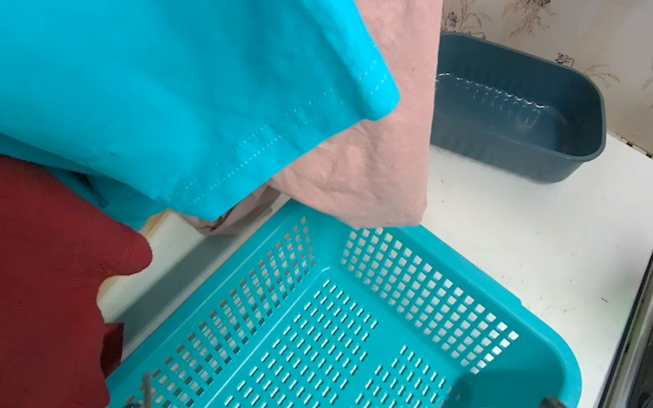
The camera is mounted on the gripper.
Not the pixel distance, the real one: how far is the point at (421, 187) from the point at (271, 138)? Tell me briefly.
Answer: 4.6 inches or so.
Please tell me the depth of the point at (271, 138) as seen from the camera. Tell me briefly.
Answer: Looks like 6.5 inches.
I'd like the distance from the camera to the point at (264, 326). Tell me briefly.
Answer: Roughly 15.5 inches from the viewpoint.
Tell which is farther away: the point at (359, 299) or the point at (493, 323). Answer in a sentence.
Answer: I think the point at (359, 299).
The point at (421, 187) — depth? Tell me briefly.
Answer: About 9.8 inches from the camera.
